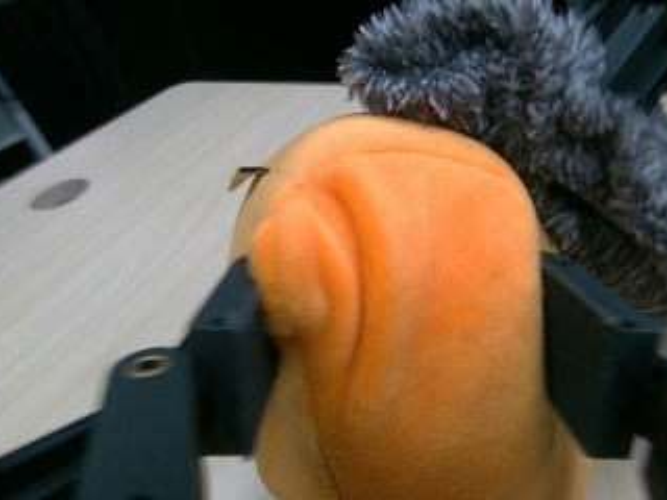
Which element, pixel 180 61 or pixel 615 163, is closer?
pixel 615 163

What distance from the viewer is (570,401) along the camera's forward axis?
7.6 cm

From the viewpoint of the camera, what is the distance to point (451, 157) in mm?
86

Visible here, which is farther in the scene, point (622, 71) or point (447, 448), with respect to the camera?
point (622, 71)

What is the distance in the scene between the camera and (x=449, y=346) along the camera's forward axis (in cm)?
7.8

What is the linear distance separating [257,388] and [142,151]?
43.6cm

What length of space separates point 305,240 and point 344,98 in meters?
0.41

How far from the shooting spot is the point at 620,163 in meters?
0.10

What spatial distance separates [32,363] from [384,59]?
25.7cm

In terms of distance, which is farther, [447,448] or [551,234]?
[551,234]

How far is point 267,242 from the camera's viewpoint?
0.268ft

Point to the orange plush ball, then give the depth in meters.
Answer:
(409, 313), 0.077 meters

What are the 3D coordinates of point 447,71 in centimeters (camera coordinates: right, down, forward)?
(2.8, -4.3, 10.9)

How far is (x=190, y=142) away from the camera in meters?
0.45

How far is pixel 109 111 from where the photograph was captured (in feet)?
5.27

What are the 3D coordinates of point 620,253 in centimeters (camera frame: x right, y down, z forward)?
(7.9, 0.1, 12.0)

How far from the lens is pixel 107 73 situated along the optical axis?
58.55 inches

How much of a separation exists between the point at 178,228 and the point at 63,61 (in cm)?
156.9
